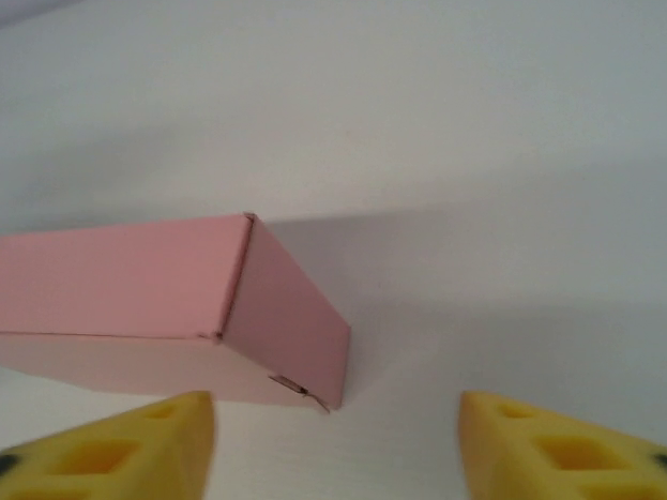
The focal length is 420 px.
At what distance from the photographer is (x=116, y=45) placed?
0.466m

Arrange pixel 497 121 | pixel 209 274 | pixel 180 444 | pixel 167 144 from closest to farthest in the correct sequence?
1. pixel 180 444
2. pixel 209 274
3. pixel 497 121
4. pixel 167 144

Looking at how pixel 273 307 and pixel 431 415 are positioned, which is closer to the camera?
pixel 273 307

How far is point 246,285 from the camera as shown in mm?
120

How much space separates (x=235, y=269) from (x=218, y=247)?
0.033 ft

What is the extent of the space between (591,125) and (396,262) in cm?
13.2

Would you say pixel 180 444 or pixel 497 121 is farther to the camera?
pixel 497 121

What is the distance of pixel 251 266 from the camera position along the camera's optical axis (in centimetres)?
12.2

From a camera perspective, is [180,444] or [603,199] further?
[603,199]

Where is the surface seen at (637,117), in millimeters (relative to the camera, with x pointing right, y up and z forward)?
(163, 71, 220)

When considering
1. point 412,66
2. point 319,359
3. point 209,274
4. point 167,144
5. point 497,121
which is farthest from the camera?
point 167,144

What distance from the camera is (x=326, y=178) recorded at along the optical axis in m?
0.269

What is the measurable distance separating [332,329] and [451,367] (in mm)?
56

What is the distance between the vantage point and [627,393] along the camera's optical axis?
0.529 ft

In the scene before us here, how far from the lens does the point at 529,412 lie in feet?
0.260

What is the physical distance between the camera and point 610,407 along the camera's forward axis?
161 millimetres

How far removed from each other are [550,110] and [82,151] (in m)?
0.380

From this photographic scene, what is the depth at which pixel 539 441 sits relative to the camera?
0.069 m

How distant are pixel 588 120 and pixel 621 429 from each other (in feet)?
0.530

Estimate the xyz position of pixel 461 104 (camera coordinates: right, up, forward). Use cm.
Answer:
(8.2, 9.3, 26.4)

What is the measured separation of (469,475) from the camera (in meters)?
0.088

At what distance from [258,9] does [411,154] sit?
26.1 cm

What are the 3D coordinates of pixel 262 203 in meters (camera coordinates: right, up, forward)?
(-0.046, 0.030, 0.275)
